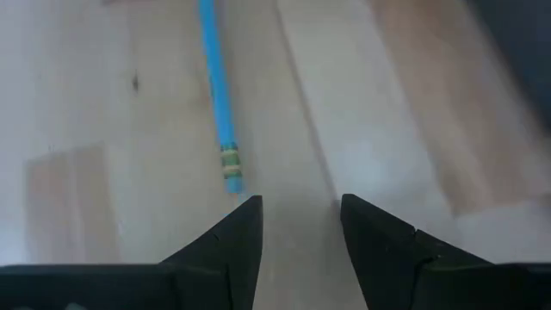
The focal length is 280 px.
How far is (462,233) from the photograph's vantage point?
4.54 inches

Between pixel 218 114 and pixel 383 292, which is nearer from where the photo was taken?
pixel 383 292

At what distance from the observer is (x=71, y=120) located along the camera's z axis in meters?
0.140

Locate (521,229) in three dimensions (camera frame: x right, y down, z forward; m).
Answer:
(0.101, 0.030, 0.115)

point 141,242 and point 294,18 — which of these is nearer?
point 141,242

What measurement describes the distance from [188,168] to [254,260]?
2.46 inches

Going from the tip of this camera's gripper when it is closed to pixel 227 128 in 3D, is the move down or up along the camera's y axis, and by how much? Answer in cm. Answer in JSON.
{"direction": "up", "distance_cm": 3.1}

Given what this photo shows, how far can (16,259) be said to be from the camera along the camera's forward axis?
0.123 m

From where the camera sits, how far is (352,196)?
10.4 cm

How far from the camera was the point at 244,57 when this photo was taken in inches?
5.65

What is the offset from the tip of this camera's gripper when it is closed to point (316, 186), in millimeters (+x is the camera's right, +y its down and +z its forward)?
(7, -6, 15)

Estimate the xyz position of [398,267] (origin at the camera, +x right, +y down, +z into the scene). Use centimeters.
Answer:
(2.9, 2.6, 6.6)

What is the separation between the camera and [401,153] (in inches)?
4.96

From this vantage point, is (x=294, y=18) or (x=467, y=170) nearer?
(x=467, y=170)

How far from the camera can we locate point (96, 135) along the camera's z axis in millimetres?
137

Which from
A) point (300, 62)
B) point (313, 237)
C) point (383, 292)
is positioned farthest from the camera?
point (300, 62)

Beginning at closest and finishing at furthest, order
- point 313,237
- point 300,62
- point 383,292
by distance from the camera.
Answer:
point 383,292 < point 313,237 < point 300,62

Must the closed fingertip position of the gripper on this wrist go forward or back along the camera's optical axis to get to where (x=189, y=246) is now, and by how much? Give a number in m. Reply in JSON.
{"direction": "back", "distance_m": 0.043}

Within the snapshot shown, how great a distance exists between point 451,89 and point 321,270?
10.3cm

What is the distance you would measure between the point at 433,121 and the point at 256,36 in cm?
9.6

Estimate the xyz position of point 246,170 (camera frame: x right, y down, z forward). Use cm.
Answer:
(-1.3, 0.6, 12.8)

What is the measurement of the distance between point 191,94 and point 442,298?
128 mm

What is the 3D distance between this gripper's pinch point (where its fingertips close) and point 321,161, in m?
0.026

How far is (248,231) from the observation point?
0.251 feet

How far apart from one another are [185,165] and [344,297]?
8.8 centimetres

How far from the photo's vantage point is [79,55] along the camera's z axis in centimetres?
15.0

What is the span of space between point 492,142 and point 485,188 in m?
0.022
